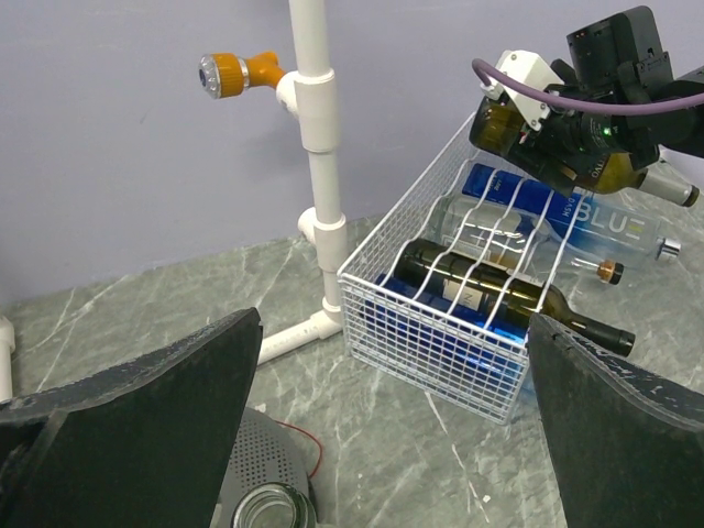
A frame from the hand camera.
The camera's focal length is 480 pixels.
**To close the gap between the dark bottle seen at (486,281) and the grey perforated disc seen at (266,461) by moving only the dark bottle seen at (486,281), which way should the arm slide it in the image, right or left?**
left

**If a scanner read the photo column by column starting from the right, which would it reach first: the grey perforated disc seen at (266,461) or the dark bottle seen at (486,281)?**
the dark bottle

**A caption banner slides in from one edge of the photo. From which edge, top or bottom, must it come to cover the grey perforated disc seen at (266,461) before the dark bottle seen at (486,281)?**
bottom

